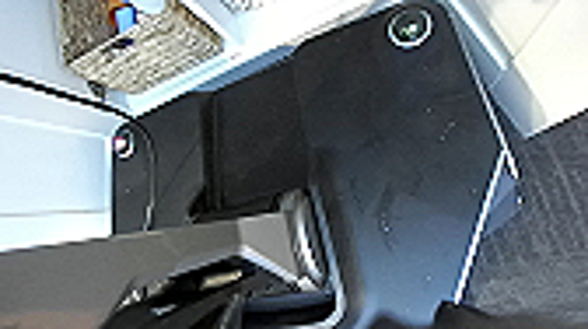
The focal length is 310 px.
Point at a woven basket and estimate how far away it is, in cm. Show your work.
Position in the image: (131, 61)
Opposite edges: (64, 47), (218, 47)
Size in the image = 218 - 64 = 154 px
Physical size ≈ 37.2 cm
Distance from the camera = focal length × physical size / size in the image = 310 × 37.2 / 154 = 74.9 cm
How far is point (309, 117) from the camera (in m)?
0.461
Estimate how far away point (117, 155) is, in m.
0.609
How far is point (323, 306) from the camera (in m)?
0.416
